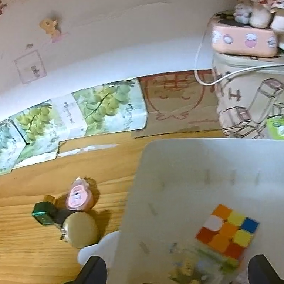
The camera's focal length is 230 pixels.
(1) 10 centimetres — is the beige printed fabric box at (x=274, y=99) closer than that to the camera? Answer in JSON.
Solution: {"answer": false}
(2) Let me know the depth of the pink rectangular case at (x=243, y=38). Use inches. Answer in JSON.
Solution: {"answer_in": 11.9}
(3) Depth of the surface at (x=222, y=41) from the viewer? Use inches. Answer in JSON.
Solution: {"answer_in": 12.4}
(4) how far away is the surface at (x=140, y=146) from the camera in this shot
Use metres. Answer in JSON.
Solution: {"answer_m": 0.458}
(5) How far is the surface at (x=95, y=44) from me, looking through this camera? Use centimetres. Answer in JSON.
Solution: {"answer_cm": 43.9}
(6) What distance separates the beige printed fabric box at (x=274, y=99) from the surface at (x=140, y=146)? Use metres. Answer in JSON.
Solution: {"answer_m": 0.267}
